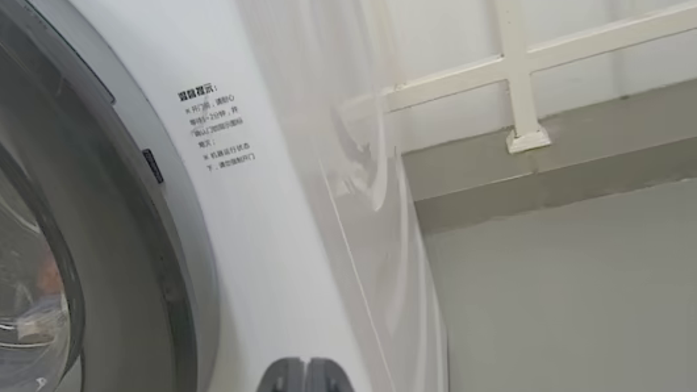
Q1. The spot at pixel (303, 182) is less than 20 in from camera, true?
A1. Yep.

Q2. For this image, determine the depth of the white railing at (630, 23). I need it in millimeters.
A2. 1042 mm.

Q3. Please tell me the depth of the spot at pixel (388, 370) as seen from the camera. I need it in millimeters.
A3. 451 mm.

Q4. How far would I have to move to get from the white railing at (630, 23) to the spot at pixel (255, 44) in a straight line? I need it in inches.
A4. 34.4 in.

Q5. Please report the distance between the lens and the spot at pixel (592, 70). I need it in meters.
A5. 1.135 m.

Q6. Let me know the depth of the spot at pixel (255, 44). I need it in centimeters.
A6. 32.6 cm.

